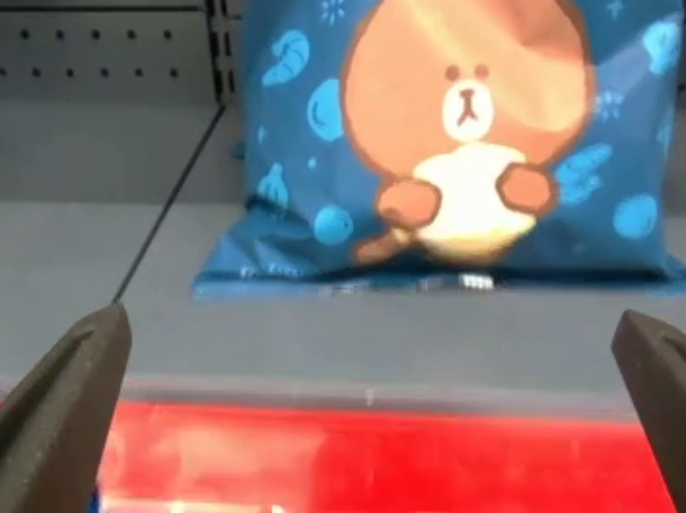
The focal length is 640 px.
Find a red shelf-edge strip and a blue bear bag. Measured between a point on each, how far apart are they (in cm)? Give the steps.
Red shelf-edge strip: at (376, 473), depth ≈ 21.4 cm
Blue bear bag: at (461, 117), depth ≈ 21.3 cm
Difference in the image plane ≈ 12.3 cm
Depth difference = 21.4 − 21.3 = 0.1 cm
Total distance = √(difference in the image plane² + depth difference²) = √(12.3² + 0.1²) = 12.3 cm
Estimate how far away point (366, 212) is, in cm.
22.6
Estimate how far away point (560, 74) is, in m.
0.208
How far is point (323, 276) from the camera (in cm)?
26.1
